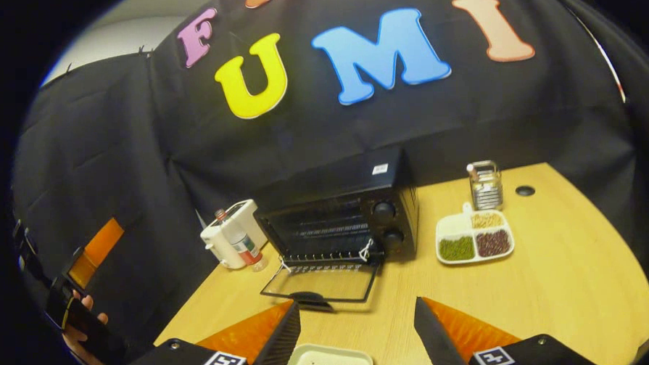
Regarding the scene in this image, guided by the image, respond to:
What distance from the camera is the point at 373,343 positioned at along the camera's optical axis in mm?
265

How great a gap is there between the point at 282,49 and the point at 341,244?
2.256 feet

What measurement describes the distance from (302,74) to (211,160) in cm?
56.9

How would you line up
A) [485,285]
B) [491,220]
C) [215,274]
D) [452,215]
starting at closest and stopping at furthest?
[485,285] < [491,220] < [452,215] < [215,274]

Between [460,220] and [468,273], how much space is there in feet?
0.553

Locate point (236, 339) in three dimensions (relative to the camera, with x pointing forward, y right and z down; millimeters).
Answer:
(82, -46, 82)

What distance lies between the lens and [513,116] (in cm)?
46.7

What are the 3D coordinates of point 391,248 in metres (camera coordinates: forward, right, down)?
(0.421, 0.130, 0.145)

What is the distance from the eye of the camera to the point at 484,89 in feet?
1.561

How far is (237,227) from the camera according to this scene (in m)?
0.617

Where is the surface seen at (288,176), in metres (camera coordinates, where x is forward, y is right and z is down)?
(0.849, -0.133, -0.025)

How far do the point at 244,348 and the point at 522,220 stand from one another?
21.11 inches

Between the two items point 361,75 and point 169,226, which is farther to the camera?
point 169,226

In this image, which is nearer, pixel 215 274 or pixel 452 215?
pixel 452 215

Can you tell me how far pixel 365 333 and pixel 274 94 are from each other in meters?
0.779

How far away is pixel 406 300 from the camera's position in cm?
32.7

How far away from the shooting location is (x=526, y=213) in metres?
0.366

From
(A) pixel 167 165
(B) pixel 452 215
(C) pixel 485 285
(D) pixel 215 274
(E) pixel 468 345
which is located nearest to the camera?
(E) pixel 468 345

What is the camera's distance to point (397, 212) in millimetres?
379

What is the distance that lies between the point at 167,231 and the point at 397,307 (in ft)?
4.215

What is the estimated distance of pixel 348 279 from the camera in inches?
15.35

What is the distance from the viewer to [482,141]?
54.4 cm
